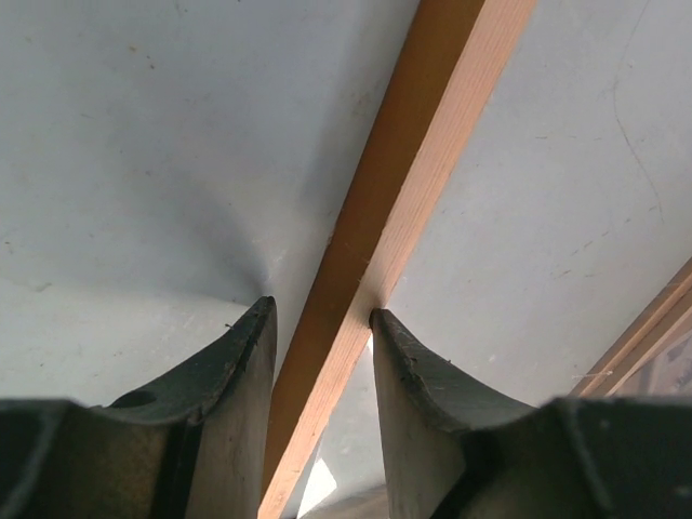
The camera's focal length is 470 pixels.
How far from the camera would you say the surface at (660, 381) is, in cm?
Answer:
57.1 centimeters
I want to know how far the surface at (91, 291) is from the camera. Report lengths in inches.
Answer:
4.6 inches
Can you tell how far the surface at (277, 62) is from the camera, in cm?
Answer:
10.5 centimeters
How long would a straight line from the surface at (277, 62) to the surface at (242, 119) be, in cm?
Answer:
1.5 centimeters
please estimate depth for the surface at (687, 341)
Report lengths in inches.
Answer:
19.4 inches
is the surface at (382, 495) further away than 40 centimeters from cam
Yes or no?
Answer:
no
